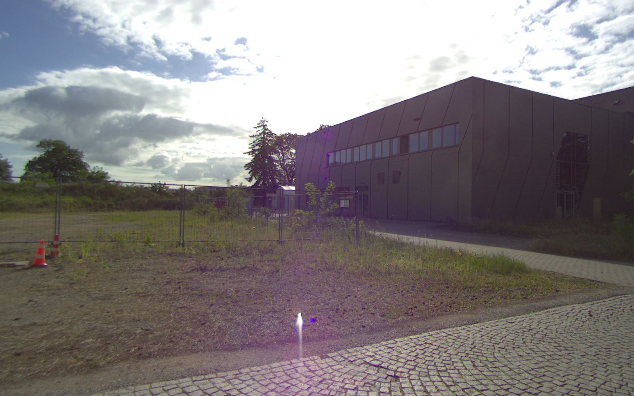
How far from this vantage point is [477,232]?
60.8 ft

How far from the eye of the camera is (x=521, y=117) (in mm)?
29429

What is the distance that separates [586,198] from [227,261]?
35.5 metres

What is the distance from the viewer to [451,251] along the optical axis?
1063cm

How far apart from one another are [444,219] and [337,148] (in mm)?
22286

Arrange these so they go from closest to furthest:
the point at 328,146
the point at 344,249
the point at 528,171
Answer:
the point at 344,249, the point at 528,171, the point at 328,146

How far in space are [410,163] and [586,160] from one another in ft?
52.5

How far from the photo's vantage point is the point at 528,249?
12.4 metres

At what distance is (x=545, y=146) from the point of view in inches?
1203

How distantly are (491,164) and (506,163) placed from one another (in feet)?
4.98

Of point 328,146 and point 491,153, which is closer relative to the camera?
point 491,153

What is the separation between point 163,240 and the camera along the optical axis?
41.0ft

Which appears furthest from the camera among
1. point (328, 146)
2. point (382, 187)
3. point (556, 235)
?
point (328, 146)

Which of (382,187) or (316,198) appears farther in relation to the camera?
(382,187)

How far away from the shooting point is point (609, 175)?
3531 centimetres

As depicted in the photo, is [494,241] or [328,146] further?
[328,146]

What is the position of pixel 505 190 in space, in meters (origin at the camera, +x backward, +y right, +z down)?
(-28.34, 13.98, -0.54)

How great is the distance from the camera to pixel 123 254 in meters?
9.38

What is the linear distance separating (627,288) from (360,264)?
5188 mm

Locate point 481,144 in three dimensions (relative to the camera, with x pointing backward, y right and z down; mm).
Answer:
(-27193, 11686, -3634)

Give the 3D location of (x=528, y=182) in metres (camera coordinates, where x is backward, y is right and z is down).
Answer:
(-29.64, 16.44, -1.13)

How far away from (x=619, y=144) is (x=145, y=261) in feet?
141

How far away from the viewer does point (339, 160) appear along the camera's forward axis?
4235cm
